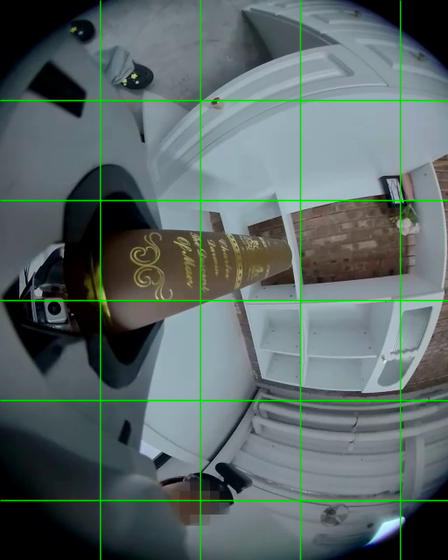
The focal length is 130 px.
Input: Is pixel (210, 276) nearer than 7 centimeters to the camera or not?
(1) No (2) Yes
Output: (1) No
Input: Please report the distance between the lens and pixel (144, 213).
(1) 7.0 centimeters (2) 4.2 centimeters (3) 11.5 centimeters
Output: (1) 7.0 centimeters
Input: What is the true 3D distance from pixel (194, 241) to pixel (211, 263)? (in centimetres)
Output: 2.0 centimeters
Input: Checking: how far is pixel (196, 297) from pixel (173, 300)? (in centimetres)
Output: 1.7 centimeters
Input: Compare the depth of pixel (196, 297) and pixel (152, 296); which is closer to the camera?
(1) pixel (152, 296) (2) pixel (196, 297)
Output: (1) pixel (152, 296)
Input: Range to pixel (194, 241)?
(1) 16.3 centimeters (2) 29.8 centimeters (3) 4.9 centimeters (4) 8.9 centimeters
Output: (4) 8.9 centimeters
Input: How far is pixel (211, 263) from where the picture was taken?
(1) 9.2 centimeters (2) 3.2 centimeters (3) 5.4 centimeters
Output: (1) 9.2 centimeters
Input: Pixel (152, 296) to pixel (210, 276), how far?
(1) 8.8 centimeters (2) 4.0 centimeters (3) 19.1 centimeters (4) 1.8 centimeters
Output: (2) 4.0 centimeters
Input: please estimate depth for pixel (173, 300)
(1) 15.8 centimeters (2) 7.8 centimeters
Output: (2) 7.8 centimeters
